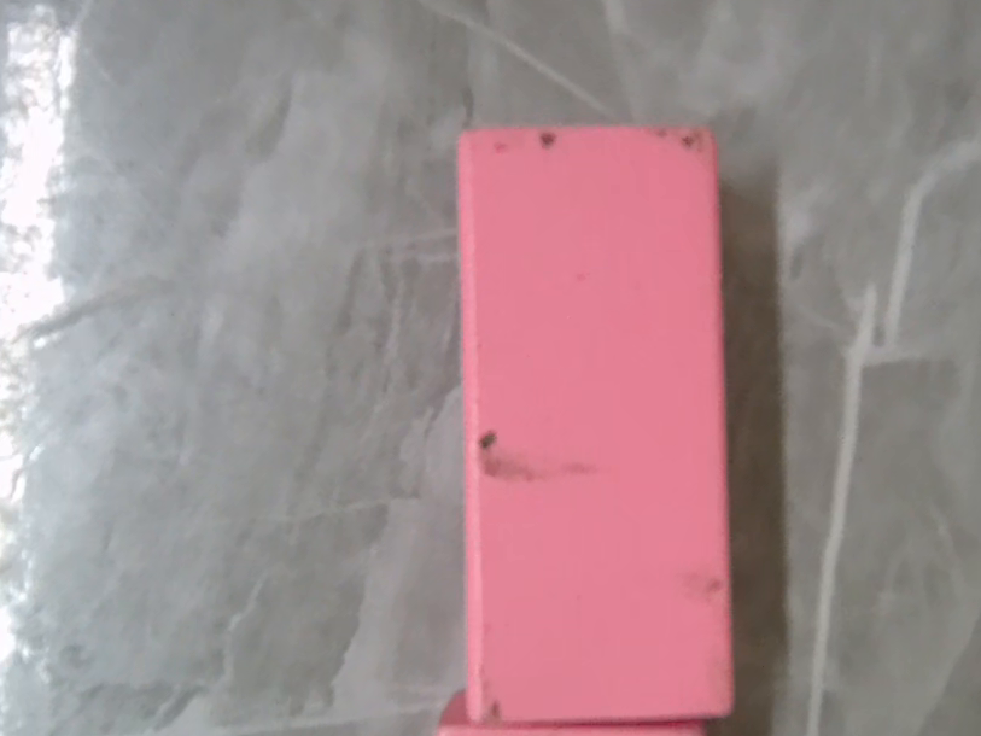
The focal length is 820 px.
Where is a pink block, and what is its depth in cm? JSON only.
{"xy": [594, 348], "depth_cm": 8.7}
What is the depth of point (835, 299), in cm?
10.5
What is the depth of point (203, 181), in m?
0.101
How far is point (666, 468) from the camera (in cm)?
8.7
